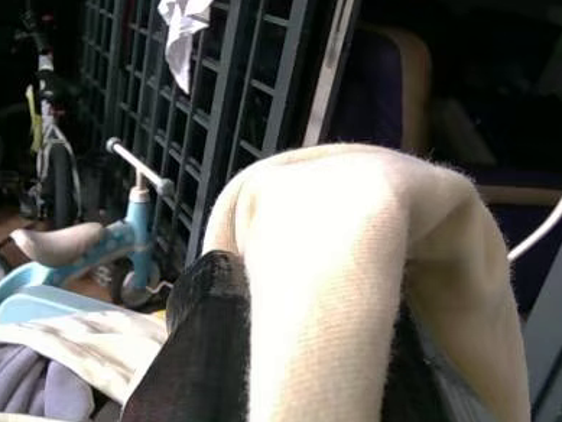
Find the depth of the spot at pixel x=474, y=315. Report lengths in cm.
9.7cm.
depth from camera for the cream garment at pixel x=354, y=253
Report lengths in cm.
6.3cm.
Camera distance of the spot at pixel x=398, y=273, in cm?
6.5cm.
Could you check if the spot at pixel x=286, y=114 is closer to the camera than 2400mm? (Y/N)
Y.
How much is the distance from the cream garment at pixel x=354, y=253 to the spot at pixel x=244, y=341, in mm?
15mm.
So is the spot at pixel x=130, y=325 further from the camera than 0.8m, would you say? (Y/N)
N.
